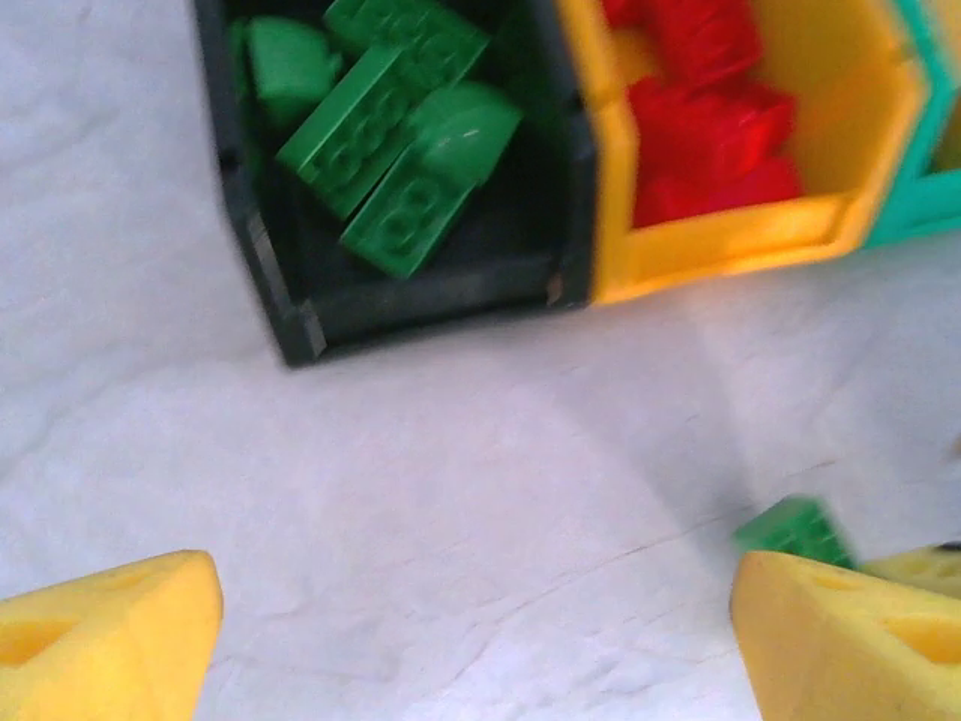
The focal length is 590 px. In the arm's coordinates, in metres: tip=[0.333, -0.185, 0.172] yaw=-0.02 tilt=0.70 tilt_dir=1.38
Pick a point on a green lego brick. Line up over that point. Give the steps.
Green lego brick: pixel (349, 143)
Going straight down, the gripper lands at: (423, 536)
Offset right in the picture ≈ -0.033 m
Offset up in the picture ≈ 0.154 m
Picture right, in the arm's axes = (cos(yaw), sin(yaw)) = (cos(-0.02), sin(-0.02)) = (1.000, -0.020)
Picture up, in the arm's axes = (-sin(yaw), cos(yaw)) = (0.020, 1.000)
Move = offset right × picture right + offset up × picture up = -0.033 × (1.000, -0.020) + 0.154 × (0.020, 1.000) = (-0.030, 0.155) m
New position = tip + move = (0.333, -0.185) + (-0.030, 0.155) = (0.303, -0.030) m
Length of the move = √((-0.030)² + 0.155²) = 0.158 m
Already lined up (within 0.02 m)? 0.158 ≥ 0.02, so no
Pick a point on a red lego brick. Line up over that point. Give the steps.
Red lego brick: pixel (709, 41)
Going straight down, the gripper lands at: (423, 536)
Offset right in the picture ≈ 0.120 m
Offset up in the picture ≈ 0.206 m
Picture right, in the arm's axes = (cos(yaw), sin(yaw)) = (cos(-0.02), sin(-0.02)) = (1.000, -0.020)
Picture up, in the arm's axes = (-sin(yaw), cos(yaw)) = (0.020, 1.000)
Move = offset right × picture right + offset up × picture up = 0.120 × (1.000, -0.020) + 0.206 × (0.020, 1.000) = (0.124, 0.204) m
New position = tip + move = (0.333, -0.185) + (0.124, 0.204) = (0.457, 0.019) m
Length of the move = √(0.124² + 0.204²) = 0.239 m
Already lined up (within 0.02 m)? 0.239 ≥ 0.02, so no
